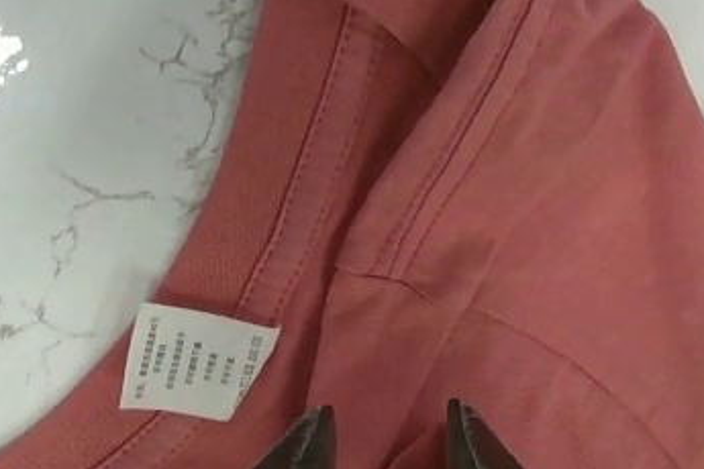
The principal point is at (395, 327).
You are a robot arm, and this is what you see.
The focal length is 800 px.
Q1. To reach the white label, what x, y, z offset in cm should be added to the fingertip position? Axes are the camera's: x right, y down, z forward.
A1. (-4.4, -1.0, 4.0)

